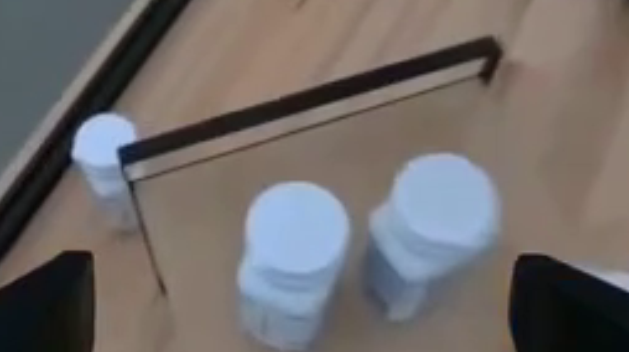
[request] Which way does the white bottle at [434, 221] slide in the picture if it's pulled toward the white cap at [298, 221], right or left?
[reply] left
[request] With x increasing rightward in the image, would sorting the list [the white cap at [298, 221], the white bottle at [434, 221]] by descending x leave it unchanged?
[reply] no
